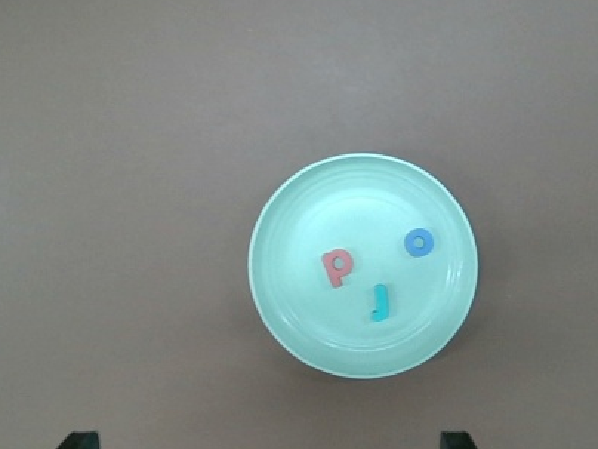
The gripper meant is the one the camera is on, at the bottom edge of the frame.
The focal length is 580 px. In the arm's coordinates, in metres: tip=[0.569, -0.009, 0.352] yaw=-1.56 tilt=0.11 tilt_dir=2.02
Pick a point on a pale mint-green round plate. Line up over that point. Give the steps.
Pale mint-green round plate: pixel (364, 254)
Going straight down, the gripper lands at: (337, 242)
Offset right in the image ≈ 0.024 m
Offset up in the image ≈ -0.010 m
Image right, in the arm's axes = (cos(yaw), sin(yaw)) = (cos(-1.56), sin(-1.56)) = (0.011, -1.000)
Image up, in the arm's axes = (-sin(yaw), cos(yaw)) = (1.000, 0.011)
Move = offset right × image right + offset up × image up = 0.024 × (0.011, -1.000) + (-0.010) × (1.000, 0.011) = (-0.010, -0.024) m
New position = tip + move = (0.569, -0.009) + (-0.010, -0.024) = (0.559, -0.033) m
Distance to move = √((-0.010)² + (-0.024)²) = 0.026 m
Already lined up (within 0.02 m)? 0.026 ≥ 0.02, so no
